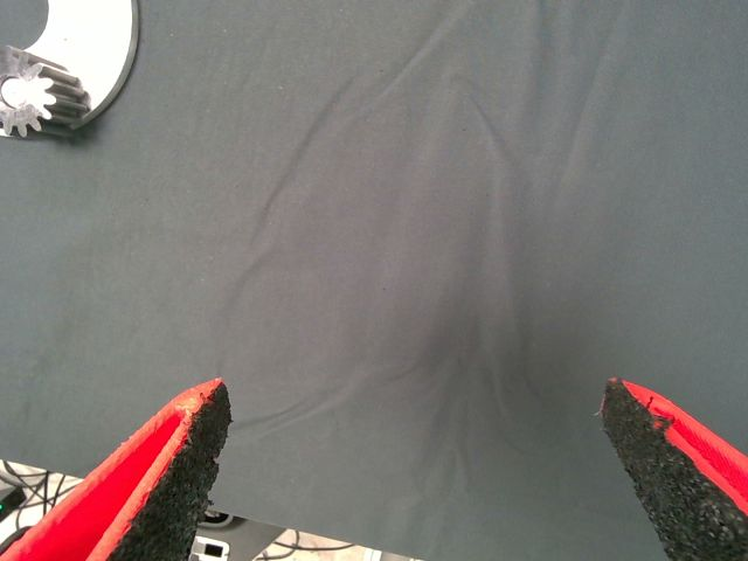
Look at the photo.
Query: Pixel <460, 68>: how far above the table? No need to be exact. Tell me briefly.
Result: Relative to the table, the height of pixel <460, 68> is 0 cm.
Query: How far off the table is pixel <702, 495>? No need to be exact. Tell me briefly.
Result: Relative to the table, the height of pixel <702, 495> is 21 cm.
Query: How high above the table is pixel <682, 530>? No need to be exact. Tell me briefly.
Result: Measured up from the table, pixel <682, 530> is at 20 cm.
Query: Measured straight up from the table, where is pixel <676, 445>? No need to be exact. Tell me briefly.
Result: Measured up from the table, pixel <676, 445> is at 20 cm.
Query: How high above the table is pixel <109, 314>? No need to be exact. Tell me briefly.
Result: Relative to the table, the height of pixel <109, 314> is 0 cm.
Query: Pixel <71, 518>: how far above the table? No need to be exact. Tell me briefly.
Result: Measured up from the table, pixel <71, 518> is at 21 cm.
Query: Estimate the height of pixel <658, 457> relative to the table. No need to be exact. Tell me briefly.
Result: Measured up from the table, pixel <658, 457> is at 20 cm.
